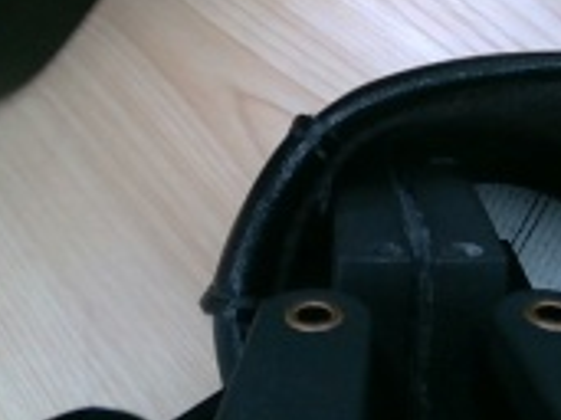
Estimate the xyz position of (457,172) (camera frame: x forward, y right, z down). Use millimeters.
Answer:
(111, 28, -6)

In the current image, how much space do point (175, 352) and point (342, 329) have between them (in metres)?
0.12

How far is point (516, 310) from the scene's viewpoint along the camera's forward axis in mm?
73

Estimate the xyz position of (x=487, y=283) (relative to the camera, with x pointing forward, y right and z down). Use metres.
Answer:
(0.080, 0.023, 0.008)

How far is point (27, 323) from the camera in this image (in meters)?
0.21

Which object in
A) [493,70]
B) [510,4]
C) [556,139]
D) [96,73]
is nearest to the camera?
[493,70]

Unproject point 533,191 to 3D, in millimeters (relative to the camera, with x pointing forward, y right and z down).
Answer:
(156, 57, -4)

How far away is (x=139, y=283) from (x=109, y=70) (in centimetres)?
6.9

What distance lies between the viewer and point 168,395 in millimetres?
186

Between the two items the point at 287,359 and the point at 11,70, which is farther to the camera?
the point at 11,70

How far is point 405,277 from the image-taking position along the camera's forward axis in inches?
3.18

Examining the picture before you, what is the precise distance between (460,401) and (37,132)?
17.9 cm

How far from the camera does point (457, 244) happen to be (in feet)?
0.27

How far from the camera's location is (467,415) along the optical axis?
8.3cm

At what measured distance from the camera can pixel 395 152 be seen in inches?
4.83

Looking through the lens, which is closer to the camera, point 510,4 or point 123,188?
point 510,4

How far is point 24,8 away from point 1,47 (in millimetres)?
14

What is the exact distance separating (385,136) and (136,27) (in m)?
0.13

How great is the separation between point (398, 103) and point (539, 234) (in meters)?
0.07

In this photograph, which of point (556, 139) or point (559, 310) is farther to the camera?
point (556, 139)

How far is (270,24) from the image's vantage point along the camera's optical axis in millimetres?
202

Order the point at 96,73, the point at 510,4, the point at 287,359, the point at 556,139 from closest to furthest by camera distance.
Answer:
the point at 287,359 < the point at 556,139 < the point at 510,4 < the point at 96,73

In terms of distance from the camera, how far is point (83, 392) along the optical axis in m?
0.20
